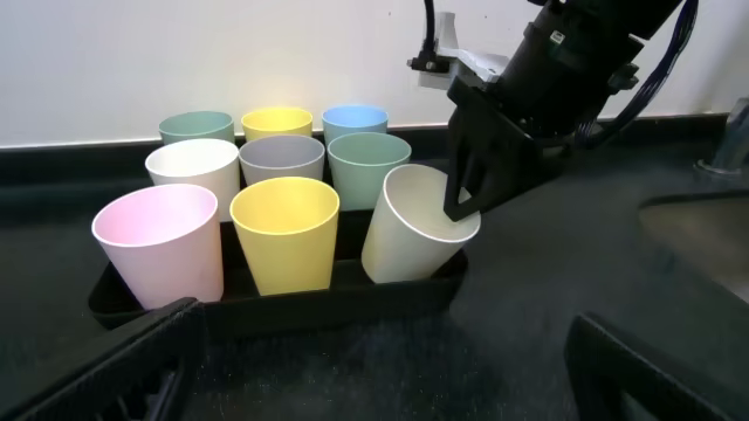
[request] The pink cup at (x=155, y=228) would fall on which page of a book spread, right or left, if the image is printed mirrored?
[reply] right
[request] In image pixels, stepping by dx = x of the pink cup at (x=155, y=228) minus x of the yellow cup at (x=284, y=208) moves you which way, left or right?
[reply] left
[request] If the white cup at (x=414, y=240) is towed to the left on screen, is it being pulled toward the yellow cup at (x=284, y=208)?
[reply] yes
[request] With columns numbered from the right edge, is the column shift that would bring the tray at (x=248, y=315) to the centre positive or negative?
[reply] negative
